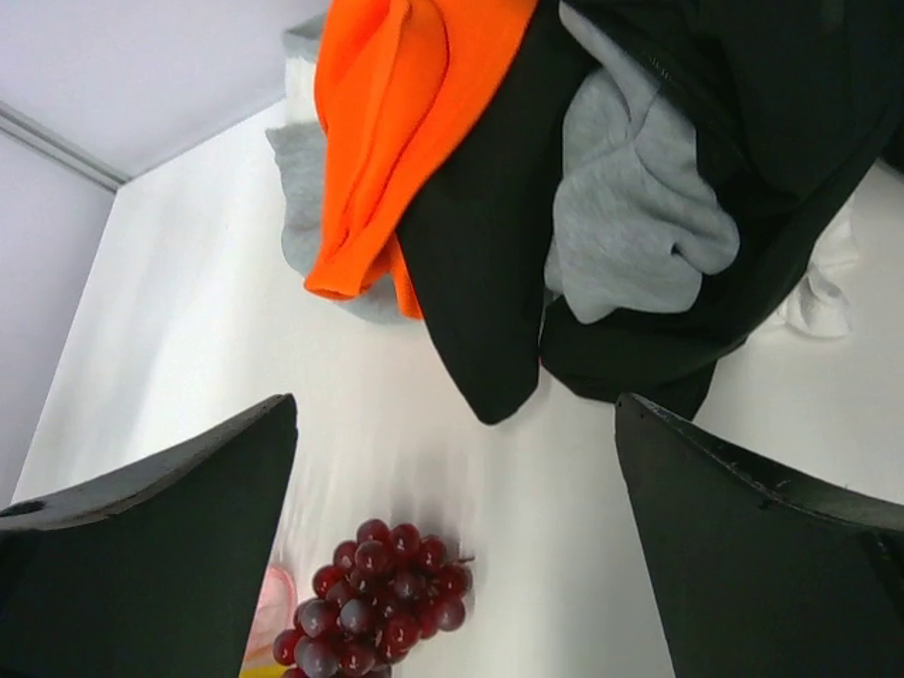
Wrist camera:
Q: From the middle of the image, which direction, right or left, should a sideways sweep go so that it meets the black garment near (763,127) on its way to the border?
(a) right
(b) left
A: a
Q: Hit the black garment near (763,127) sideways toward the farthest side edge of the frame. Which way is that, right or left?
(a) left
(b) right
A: a
